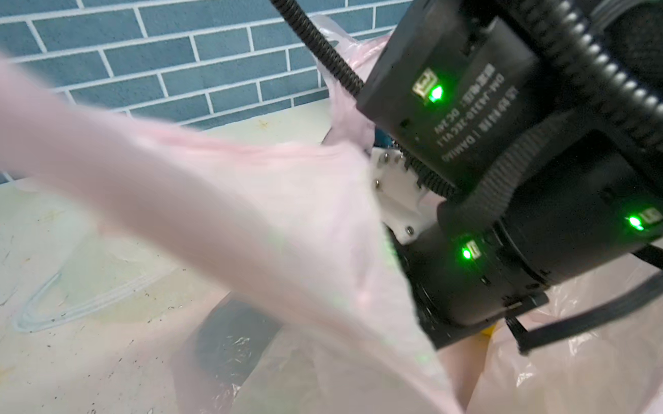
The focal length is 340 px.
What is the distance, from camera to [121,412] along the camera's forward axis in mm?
273

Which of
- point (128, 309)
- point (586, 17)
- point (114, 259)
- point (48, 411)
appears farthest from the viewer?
point (114, 259)

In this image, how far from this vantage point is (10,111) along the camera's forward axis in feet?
0.175

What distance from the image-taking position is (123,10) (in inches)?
21.05

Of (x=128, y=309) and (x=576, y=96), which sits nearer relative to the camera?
(x=576, y=96)

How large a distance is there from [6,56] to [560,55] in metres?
0.657

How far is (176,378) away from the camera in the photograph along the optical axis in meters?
0.289

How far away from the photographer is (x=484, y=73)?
89mm

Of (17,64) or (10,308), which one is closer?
(10,308)

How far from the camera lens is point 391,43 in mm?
113

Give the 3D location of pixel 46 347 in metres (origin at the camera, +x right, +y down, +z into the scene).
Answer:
(-0.264, 0.123, 0.325)

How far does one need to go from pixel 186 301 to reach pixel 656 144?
0.363m

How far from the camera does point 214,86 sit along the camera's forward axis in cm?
63.7

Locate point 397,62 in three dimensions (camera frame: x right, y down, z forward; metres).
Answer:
(0.018, -0.036, 0.095)

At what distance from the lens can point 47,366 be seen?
30.9 centimetres

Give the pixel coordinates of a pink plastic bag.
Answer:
[289, 255]

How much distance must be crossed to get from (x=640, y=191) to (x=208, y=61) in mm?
639

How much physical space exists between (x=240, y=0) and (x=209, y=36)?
2.84 inches
